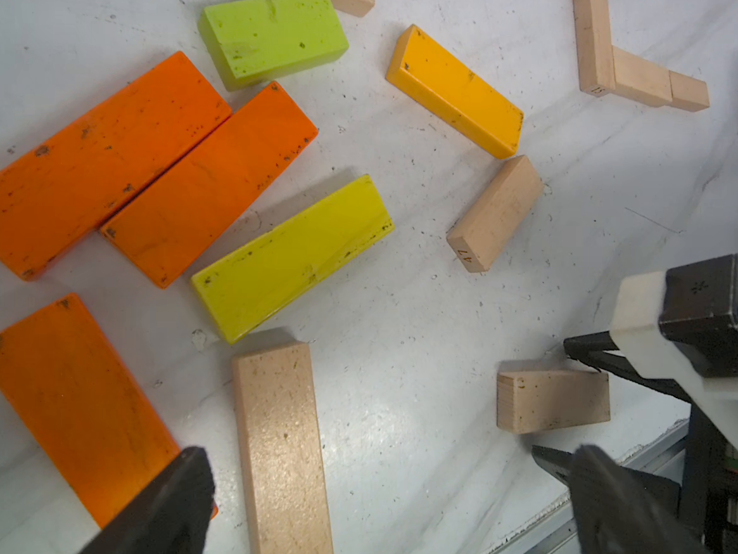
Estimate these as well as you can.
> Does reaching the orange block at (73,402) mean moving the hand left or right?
left
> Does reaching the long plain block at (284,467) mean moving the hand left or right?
left
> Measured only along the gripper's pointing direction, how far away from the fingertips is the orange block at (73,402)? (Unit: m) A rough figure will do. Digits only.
0.03
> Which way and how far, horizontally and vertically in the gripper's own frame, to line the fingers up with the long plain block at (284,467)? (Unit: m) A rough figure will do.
0.04 to the left, then 0.07 down
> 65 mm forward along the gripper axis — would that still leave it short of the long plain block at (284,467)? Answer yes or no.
No
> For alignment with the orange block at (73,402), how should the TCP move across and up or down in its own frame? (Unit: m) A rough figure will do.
0.10 to the left, then 0.02 down
